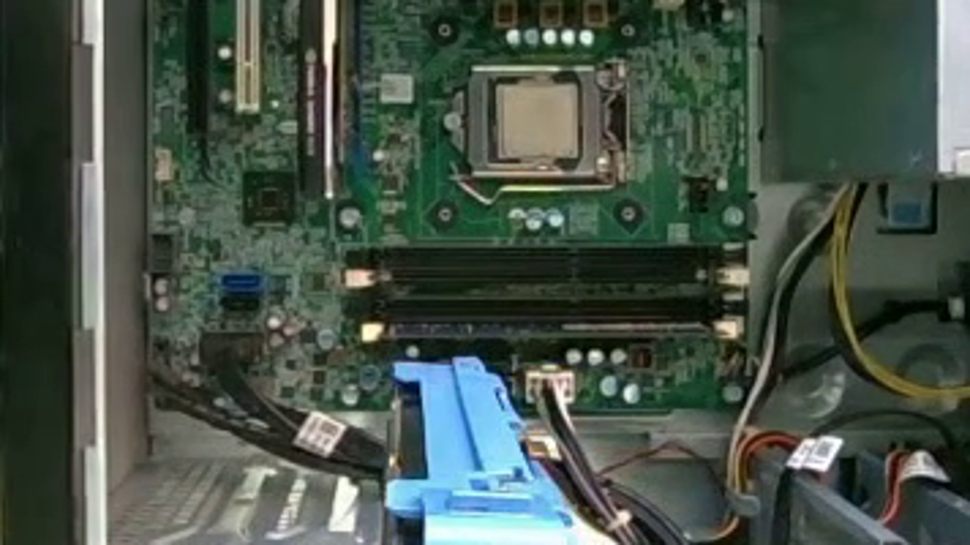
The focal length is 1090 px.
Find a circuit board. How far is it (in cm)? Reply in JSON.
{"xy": [453, 88], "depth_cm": 44.0}
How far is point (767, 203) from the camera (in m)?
0.452
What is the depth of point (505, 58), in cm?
43.9
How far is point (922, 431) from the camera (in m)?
0.441
